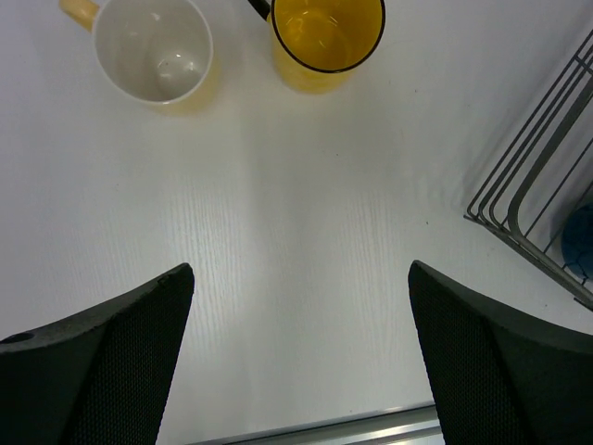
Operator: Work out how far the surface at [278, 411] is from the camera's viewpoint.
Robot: 0.393 m
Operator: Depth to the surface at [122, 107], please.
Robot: 0.342 m
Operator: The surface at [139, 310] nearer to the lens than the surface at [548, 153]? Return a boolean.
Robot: true
